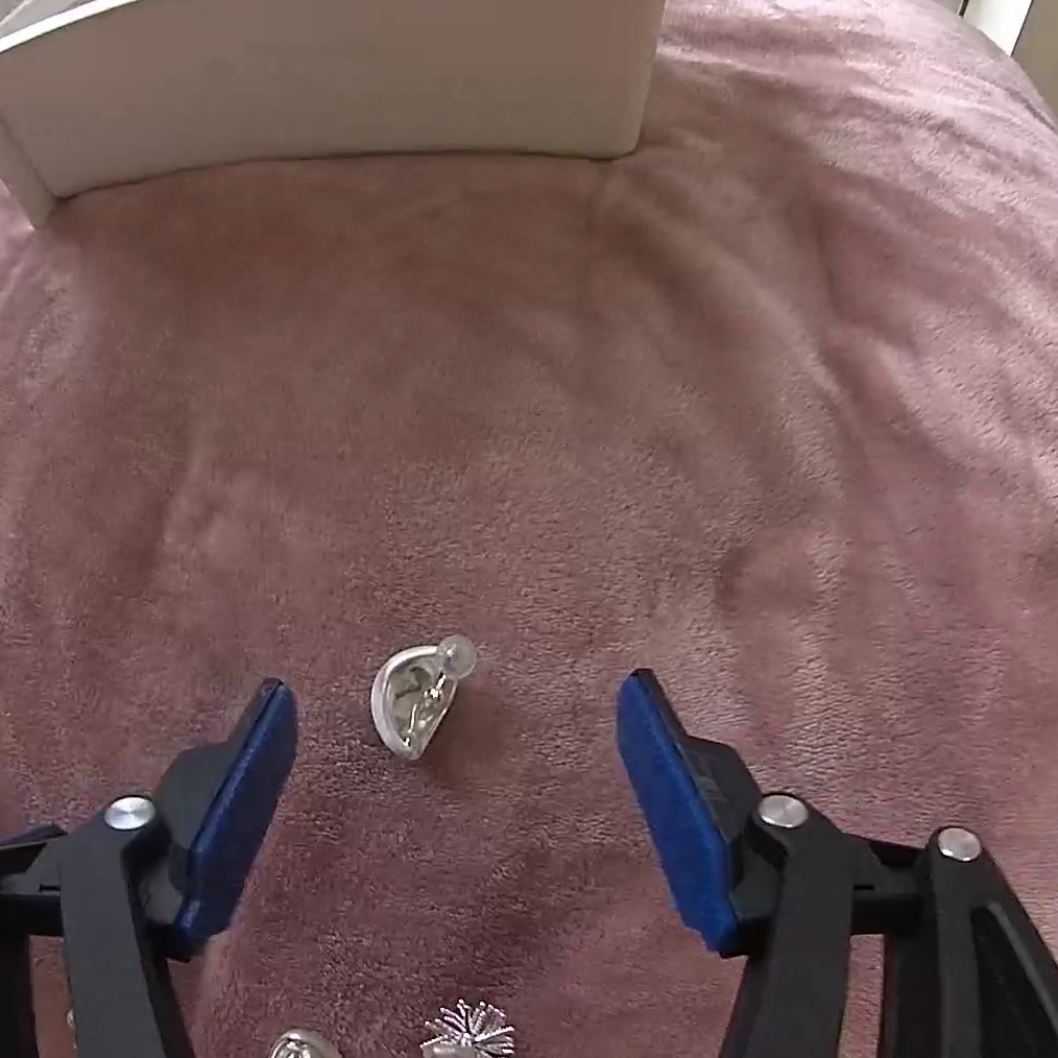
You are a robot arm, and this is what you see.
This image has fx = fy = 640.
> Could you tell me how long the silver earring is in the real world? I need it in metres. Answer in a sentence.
The longest visible dimension of the silver earring is 0.03 metres.
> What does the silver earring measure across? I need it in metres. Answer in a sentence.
To grasp the silver earring, the gripper must open about 0.02 metres.
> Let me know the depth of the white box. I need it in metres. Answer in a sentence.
Seen from the camera, the white box lies at a depth of 0.19 metres.
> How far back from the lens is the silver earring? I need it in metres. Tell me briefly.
The depth of the silver earring is 0.14 metres.
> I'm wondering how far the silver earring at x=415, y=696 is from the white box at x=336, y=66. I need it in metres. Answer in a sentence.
Going straight from the white box to the silver earring covers 0.22 metres.
